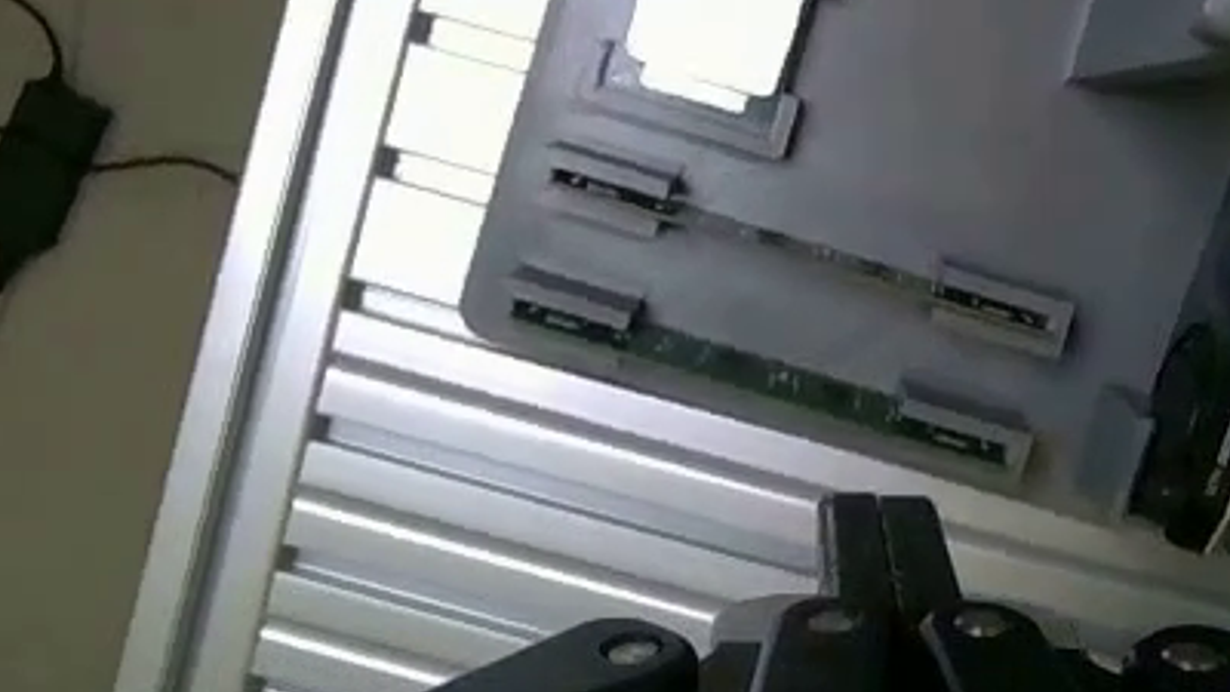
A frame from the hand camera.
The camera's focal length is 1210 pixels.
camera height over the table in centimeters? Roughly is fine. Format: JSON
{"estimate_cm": 35}

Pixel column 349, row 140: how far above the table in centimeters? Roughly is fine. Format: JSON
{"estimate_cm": 0}

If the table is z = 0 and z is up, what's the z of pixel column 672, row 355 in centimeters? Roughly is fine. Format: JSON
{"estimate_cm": 3}

